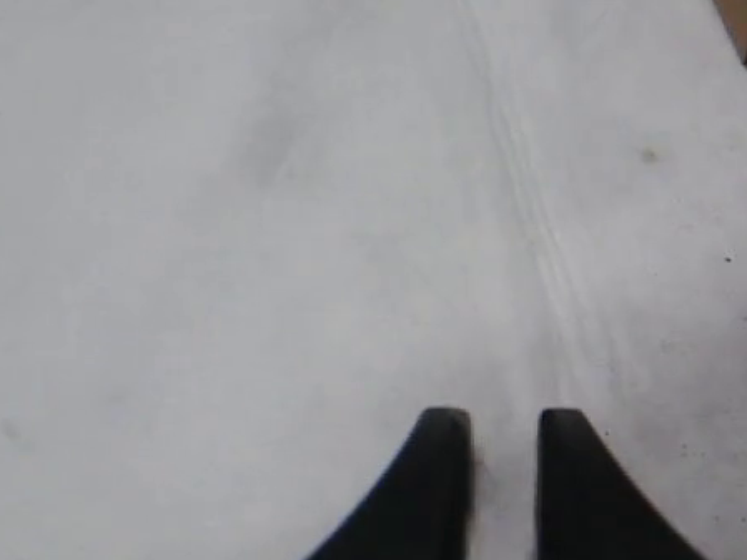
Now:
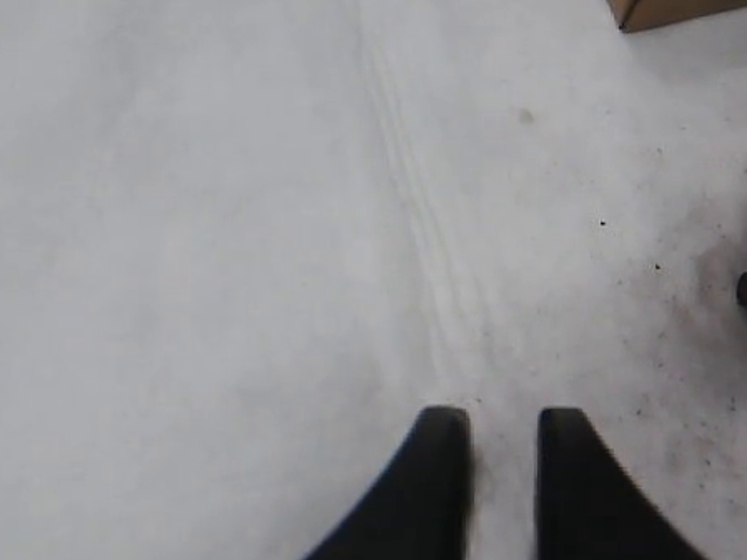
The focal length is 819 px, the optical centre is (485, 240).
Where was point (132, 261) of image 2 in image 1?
[291, 298]
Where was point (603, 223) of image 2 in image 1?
[728, 259]
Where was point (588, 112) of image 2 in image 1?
[711, 148]
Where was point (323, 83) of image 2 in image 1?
[457, 129]
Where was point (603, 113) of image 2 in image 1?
[727, 149]
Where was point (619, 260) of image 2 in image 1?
[745, 295]
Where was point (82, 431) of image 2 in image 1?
[252, 451]
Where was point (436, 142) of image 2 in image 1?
[563, 182]
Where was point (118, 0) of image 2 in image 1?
[276, 60]
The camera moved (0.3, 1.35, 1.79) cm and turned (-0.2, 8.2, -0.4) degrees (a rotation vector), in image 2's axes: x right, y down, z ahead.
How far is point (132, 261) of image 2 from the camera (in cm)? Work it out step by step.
Match in image 1: (291, 298)
Lens distortion: small
With the camera's turn undone = (291, 298) rotated by (0.2, -8.2, 0.4) degrees = (162, 296)
Shift in y = 296 - 261 = 35 px
Pixels from centre = 296 - 240 = 56 px
Depth = (focal length * move down - pixels from centre * move ahead) / shift = (819 * 1.35 - 56 * 1.79) / 35 = (1105.65 - 100.24) / 35 = 1005.41 / 35 = 28.7 cm
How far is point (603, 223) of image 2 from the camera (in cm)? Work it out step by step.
Match in image 1: (728, 259)
Lens distortion: small
With the camera's turn undone = (728, 259) rotated by (0.2, -8.2, 0.4) degrees = (605, 257)
Shift in y = 257 - 223 = 34 px
Pixels from centre = 257 - 240 = 17 px
Depth = (focal length * move down - pixels from centre * move ahead) / shift = (819 * 1.35 - 17 * 1.79) / 34 = (1105.65 - 30.43) / 34 = 1075.22 / 34 = 31.6 cm
